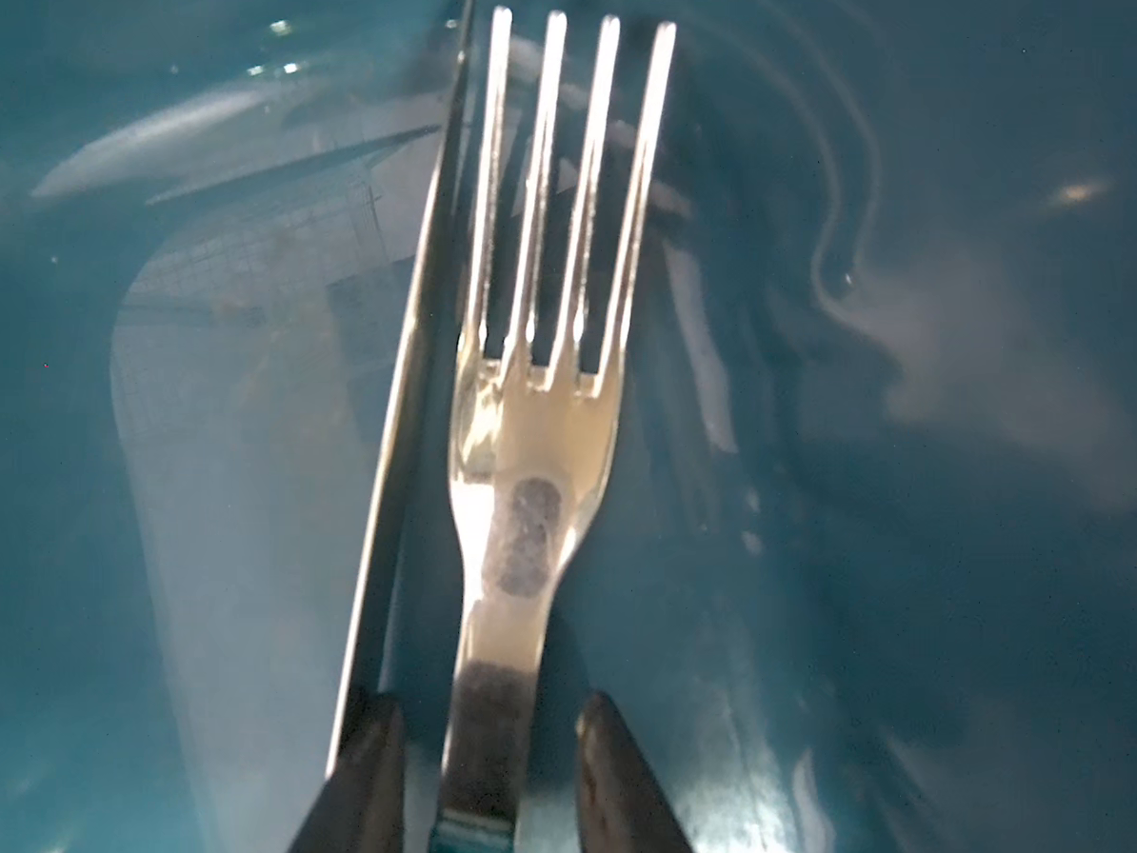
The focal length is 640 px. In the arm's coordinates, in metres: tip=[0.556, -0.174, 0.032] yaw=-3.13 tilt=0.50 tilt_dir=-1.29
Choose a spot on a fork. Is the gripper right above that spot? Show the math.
Fork: pixel (549, 399)
Spot straight below the gripper: (491, 737)
Error right in the image ~ 0.009 m
Error up in the image ~ 0.046 m
Image right, in the arm's axes = (cos(yaw), sin(yaw)) = (cos(-3.13), sin(-3.13)) = (-1.000, -0.012)
Image up, in the arm's axes = (-sin(yaw), cos(yaw)) = (0.012, -1.000)
Move = error right * image right + error up * image up = 0.009 * (-1.000, -0.012) + 0.046 * (0.012, -1.000) = (-0.008, -0.046) m
Goal = tip + move = (0.556, -0.174) + (-0.008, -0.046) = (0.548, -0.220) m
Length of the move = sqrt((-0.008)**2 + (-0.046)**2) = 0.047 m
Lined up (within 0.02 m)? 0.047 >= 0.02, so no
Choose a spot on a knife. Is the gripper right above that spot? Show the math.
Knife: pixel (410, 399)
Spot straight below the gripper: (491, 737)
Error right in the image ~ -0.012 m
Error up in the image ~ 0.046 m
Image right, in the arm's axes = (cos(yaw), sin(yaw)) = (cos(-3.13), sin(-3.13)) = (-1.000, -0.012)
Image up, in the arm's axes = (-sin(yaw), cos(yaw)) = (0.012, -1.000)
Move = error right * image right + error up * image up = -0.012 * (-1.000, -0.012) + 0.046 * (0.012, -1.000) = (0.013, -0.046) m
Goal = tip + move = (0.556, -0.174) + (0.013, -0.046) = (0.569, -0.220) m
Length of the move = sqrt(0.013**2 + (-0.046)**2) = 0.048 m
Lined up (within 0.02 m)? 0.048 >= 0.02, so no
